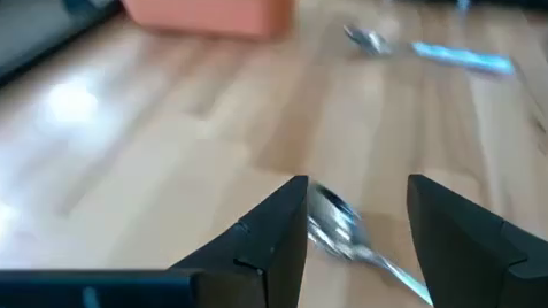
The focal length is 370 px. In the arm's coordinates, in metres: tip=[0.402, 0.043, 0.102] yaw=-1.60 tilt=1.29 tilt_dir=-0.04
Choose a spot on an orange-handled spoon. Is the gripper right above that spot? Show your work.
Orange-handled spoon: pixel (333, 228)
Going straight down, the gripper lands: below the picture
Offset right in the picture ≈ -0.003 m
Offset up in the picture ≈ 0.064 m
Picture right, in the arm's axes = (cos(yaw), sin(yaw)) = (cos(-1.60), sin(-1.60)) = (-0.029, -1.000)
Picture up, in the arm's axes = (-sin(yaw), cos(yaw)) = (1.000, -0.029)
Move = offset right × picture right + offset up × picture up = -0.003 × (-0.029, -1.000) + 0.064 × (1.000, -0.029) = (0.064, 0.001) m
Target = tip + move = (0.402, 0.043) + (0.064, 0.001) = (0.466, 0.044) m
Distance to move = √(0.064² + 0.001²) = 0.064 m
Lined up (within 0.02 m)? 0.064 ≥ 0.02, so no
